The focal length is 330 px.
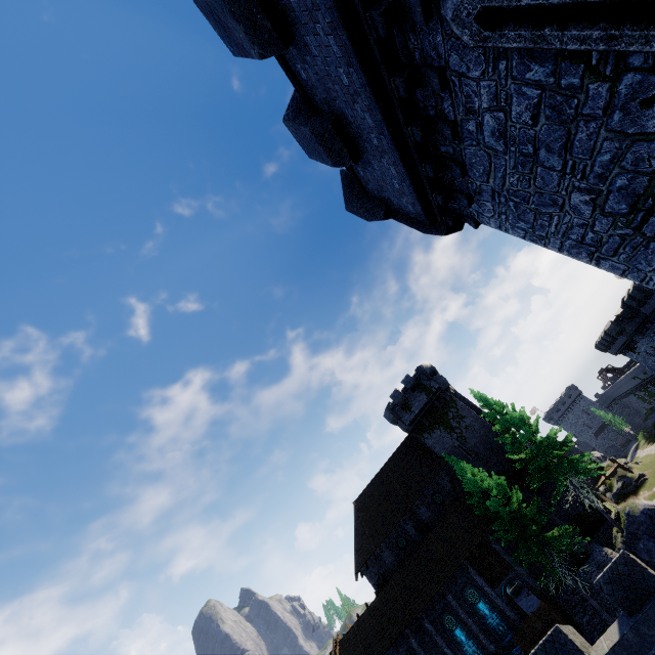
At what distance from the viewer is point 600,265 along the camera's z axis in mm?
6566

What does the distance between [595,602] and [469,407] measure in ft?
54.1

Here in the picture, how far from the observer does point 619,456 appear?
242 feet

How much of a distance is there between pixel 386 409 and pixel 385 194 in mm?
31732

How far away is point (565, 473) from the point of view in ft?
80.8

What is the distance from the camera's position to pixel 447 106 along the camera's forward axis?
5.59m

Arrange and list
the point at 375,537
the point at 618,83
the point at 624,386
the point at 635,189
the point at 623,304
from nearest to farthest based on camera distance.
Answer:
the point at 618,83 → the point at 635,189 → the point at 375,537 → the point at 623,304 → the point at 624,386

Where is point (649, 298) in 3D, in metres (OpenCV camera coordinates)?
(36.18, -3.28, 36.81)

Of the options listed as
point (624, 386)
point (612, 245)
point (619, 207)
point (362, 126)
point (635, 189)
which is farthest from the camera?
point (624, 386)

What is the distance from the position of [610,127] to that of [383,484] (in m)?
40.4

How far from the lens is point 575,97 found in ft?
13.4

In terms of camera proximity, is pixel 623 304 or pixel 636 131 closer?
pixel 636 131

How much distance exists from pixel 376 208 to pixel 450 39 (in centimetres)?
583

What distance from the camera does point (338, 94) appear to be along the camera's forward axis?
263 inches

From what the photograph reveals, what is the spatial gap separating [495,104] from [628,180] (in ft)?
7.04

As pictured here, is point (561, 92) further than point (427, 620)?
No

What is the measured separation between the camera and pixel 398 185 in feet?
27.8

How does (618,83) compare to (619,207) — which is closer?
(618,83)

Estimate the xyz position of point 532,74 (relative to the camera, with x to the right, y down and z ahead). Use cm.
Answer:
(261, -322, 417)

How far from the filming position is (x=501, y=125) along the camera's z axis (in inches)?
204

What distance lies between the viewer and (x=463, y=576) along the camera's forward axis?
2808cm

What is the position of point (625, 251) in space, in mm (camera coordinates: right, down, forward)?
(5252, -1342, 5766)

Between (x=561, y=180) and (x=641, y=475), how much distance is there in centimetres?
7025
